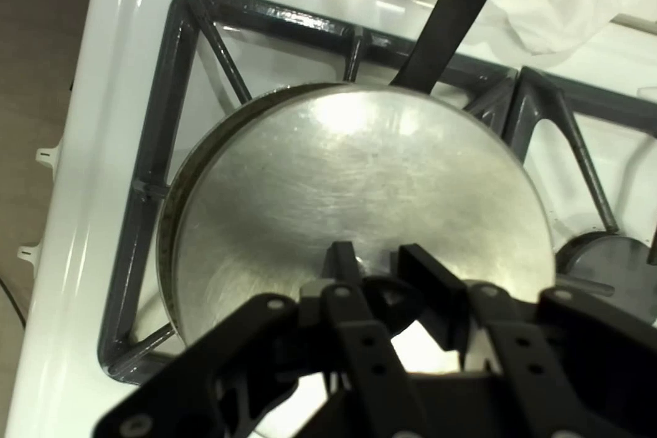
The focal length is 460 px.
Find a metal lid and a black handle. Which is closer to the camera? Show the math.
Metal lid: pixel (364, 166), depth ≈ 16.9 cm
Black handle: pixel (450, 16), depth ≈ 22.8 cm
Comparison: 16.9 < 22.8
Closer to the camera: metal lid
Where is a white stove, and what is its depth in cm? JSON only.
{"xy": [68, 392], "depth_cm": 30.0}
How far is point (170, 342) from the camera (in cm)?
29.8
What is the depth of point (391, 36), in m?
0.30
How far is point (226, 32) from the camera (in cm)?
29.9
